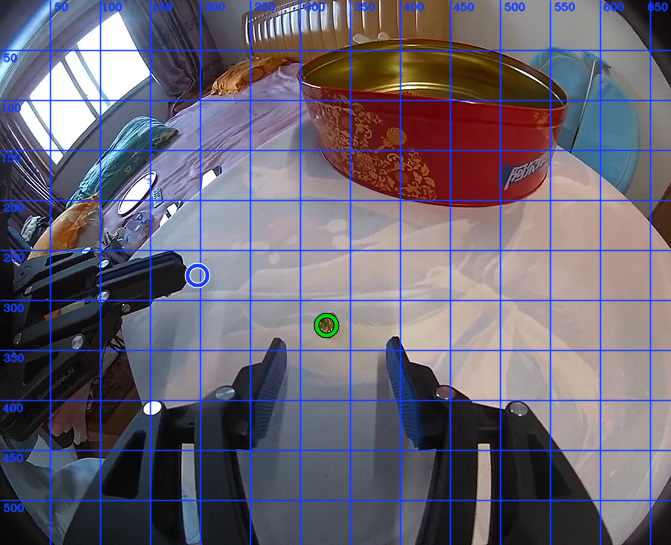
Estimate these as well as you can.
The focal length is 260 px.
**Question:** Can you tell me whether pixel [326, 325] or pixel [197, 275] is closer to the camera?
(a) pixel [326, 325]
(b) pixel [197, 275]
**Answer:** a

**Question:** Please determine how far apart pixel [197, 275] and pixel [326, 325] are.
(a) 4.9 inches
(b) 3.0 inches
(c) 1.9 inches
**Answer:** a

